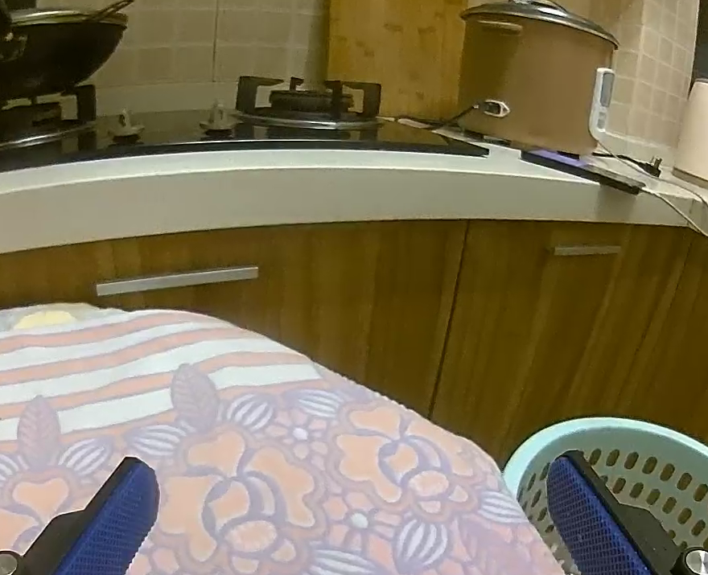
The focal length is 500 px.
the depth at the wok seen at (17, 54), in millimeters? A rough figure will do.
402 millimeters, roughly.

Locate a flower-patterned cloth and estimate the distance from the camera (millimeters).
(226, 516), 209 millimeters

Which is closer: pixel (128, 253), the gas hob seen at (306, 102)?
Pixel (128, 253) is closer.

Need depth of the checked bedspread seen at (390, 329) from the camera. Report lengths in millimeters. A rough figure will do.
I can't see the checked bedspread here.

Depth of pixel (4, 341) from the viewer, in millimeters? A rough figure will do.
Somewhere near 299 millimeters.

